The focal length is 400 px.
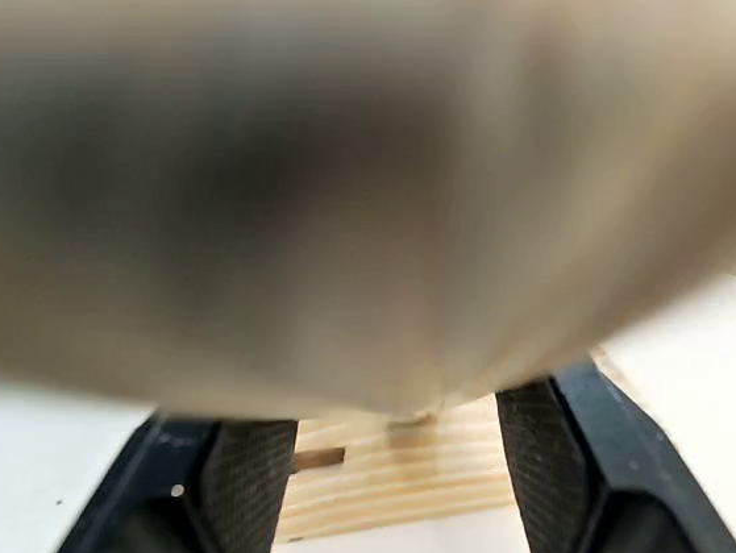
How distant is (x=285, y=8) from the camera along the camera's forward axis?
39 mm

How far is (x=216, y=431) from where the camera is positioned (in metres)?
0.06

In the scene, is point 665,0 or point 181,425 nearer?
point 665,0

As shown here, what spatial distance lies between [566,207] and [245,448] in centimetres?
6.1

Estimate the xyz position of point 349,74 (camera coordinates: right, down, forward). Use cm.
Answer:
(-0.2, -2.0, 4.0)

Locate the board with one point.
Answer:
(395,475)

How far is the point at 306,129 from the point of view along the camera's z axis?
0.04 metres

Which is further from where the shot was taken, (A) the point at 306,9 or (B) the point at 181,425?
(B) the point at 181,425

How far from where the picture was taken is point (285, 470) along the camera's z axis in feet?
0.28

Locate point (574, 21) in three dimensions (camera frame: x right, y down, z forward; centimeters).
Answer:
(2.1, -2.5, 4.0)

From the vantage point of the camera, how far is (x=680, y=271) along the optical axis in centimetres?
6.3

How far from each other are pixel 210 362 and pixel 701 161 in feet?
0.24

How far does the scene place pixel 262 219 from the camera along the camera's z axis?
4.6cm

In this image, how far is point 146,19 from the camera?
0.04 metres

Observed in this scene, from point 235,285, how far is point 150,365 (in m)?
0.02

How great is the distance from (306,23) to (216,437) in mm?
54

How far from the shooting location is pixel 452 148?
43 millimetres
